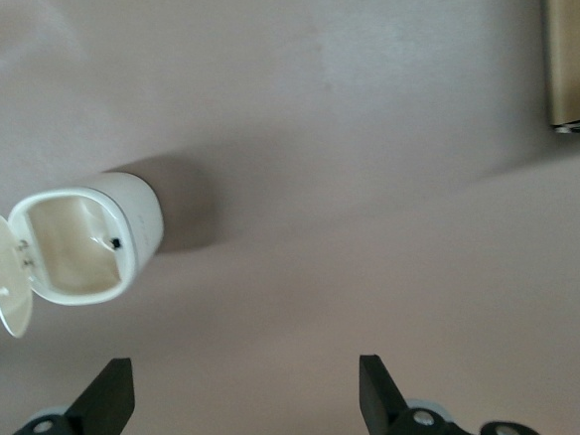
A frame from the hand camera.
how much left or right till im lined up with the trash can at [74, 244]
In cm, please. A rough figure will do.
From here, 25 cm left.
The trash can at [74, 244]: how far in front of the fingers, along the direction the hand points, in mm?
Estimated 335 mm.
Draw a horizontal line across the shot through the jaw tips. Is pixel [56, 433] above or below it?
In the shot, pixel [56, 433] is below the jaw tips.
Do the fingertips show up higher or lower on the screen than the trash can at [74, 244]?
The fingertips are lower in the shot.
